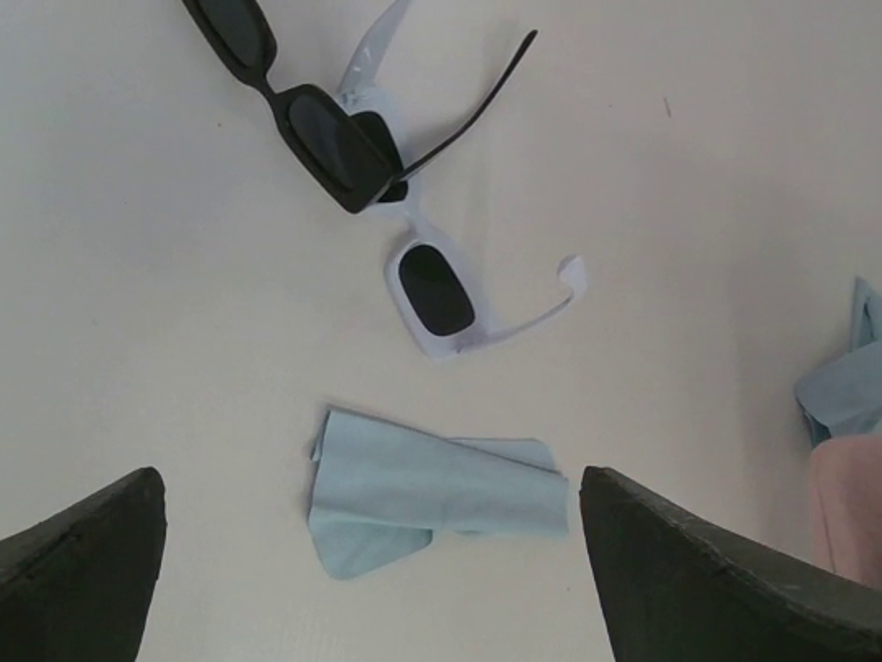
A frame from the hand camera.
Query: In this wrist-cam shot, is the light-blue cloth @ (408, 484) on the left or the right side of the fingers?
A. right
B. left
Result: A
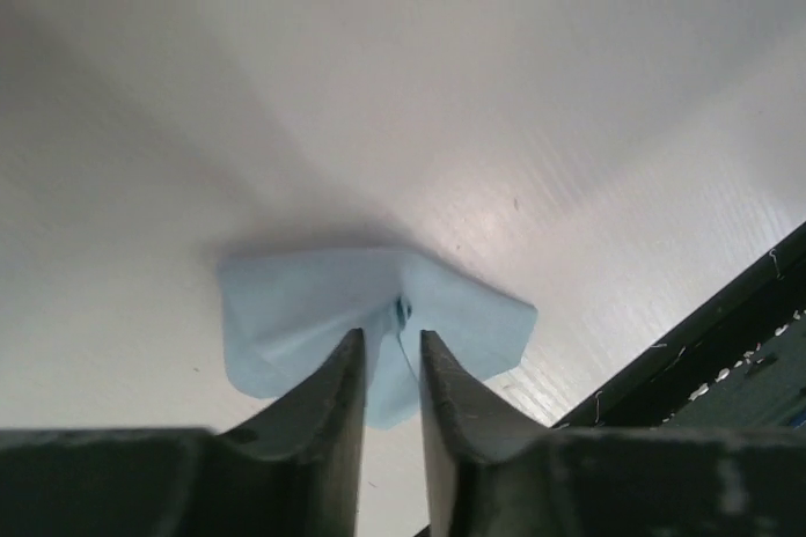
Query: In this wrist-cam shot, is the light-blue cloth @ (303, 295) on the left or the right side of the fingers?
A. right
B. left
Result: B
